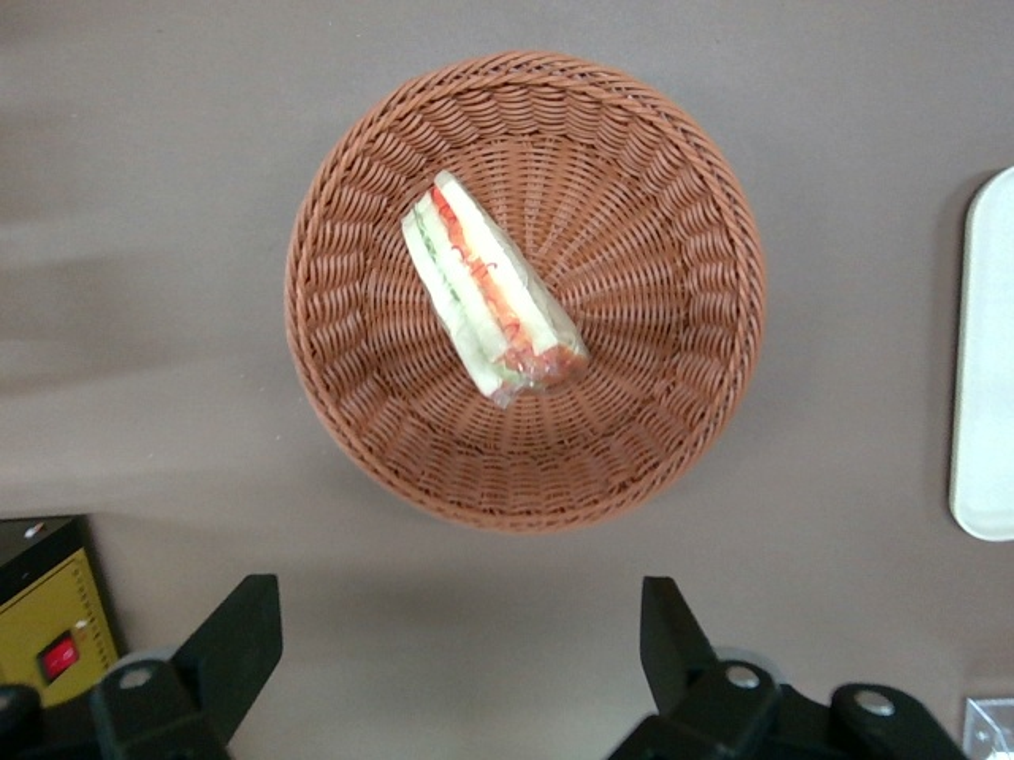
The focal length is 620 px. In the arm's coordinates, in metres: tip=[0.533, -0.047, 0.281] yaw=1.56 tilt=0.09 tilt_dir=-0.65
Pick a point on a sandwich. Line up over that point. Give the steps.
Sandwich: pixel (488, 309)
Where the gripper would land: (513, 366)
Error right in the picture ≈ -0.007 m
Error up in the picture ≈ 0.054 m
Picture right, in the arm's axes = (cos(yaw), sin(yaw)) = (cos(1.56), sin(1.56)) = (0.011, 1.000)
Picture up, in the arm's axes = (-sin(yaw), cos(yaw)) = (-1.000, 0.011)
Move = error right × picture right + error up × picture up = -0.007 × (0.011, 1.000) + 0.054 × (-1.000, 0.011) = (-0.054, -0.006) m
Goal = tip + move = (0.533, -0.047) + (-0.054, -0.006) = (0.479, -0.053) m
Distance to move = √((-0.054)² + (-0.006)²) = 0.054 m
Lined up before the move (within 0.02 m)? 0.054 ≥ 0.02, so no
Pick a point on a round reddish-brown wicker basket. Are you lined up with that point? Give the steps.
Round reddish-brown wicker basket: pixel (666, 208)
Where the gripper would land: (513, 366)
Error right in the picture ≈ 0.100 m
Error up in the picture ≈ 0.107 m
Picture right, in the arm's axes = (cos(yaw), sin(yaw)) = (cos(1.56), sin(1.56)) = (0.011, 1.000)
Picture up, in the arm's axes = (-sin(yaw), cos(yaw)) = (-1.000, 0.011)
Move = error right × picture right + error up × picture up = 0.100 × (0.011, 1.000) + 0.107 × (-1.000, 0.011) = (-0.106, 0.101) m
Goal = tip + move = (0.533, -0.047) + (-0.106, 0.101) = (0.427, 0.054) m
Distance to move = √((-0.106)² + 0.101²) = 0.146 m
Lined up (within 0.02 m)? 0.146 ≥ 0.02, so no
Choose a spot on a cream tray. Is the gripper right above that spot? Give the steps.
Cream tray: pixel (986, 364)
Where the gripper would land: (513, 366)
Error right in the picture ≈ 0.328 m
Error up in the picture ≈ 0.000 m
Picture right, in the arm's axes = (cos(yaw), sin(yaw)) = (cos(1.56), sin(1.56)) = (0.011, 1.000)
Picture up, in the arm's axes = (-sin(yaw), cos(yaw)) = (-1.000, 0.011)
Move = error right × picture right + error up × picture up = 0.328 × (0.011, 1.000) + 0.000 × (-1.000, 0.011) = (0.004, 0.328) m
Goal = tip + move = (0.533, -0.047) + (0.004, 0.328) = (0.537, 0.281) m
Distance to move = √(0.004² + 0.328²) = 0.328 m
Lined up (within 0.02 m)? 0.328 ≥ 0.02, so no
